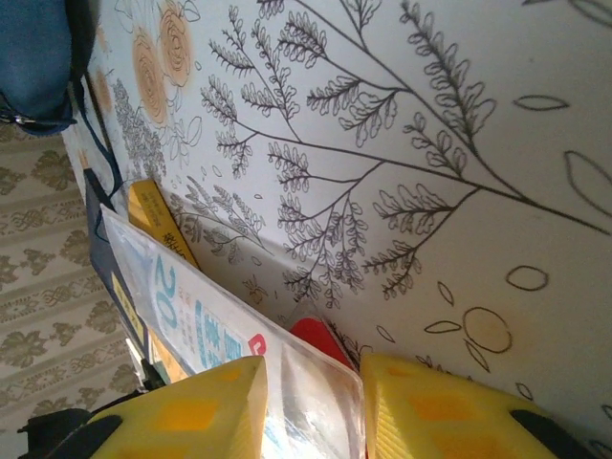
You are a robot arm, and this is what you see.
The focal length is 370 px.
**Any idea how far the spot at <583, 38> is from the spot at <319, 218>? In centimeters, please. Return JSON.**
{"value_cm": 6.4}

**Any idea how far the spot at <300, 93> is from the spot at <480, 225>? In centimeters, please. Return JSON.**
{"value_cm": 5.1}

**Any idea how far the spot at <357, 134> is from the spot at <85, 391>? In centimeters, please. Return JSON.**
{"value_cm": 83.0}

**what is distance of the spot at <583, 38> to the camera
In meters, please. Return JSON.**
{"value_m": 0.044}

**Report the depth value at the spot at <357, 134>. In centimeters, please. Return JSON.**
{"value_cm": 7.8}

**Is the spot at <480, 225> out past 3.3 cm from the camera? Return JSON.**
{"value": true}

